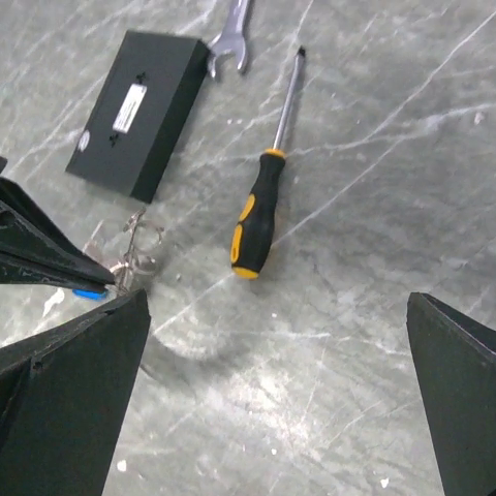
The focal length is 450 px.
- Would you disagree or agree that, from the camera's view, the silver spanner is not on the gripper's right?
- Agree
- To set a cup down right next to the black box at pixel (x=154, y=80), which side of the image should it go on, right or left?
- Left
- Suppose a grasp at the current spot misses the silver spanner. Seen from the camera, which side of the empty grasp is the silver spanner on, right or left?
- Left
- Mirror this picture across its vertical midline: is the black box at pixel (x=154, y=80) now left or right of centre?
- Right
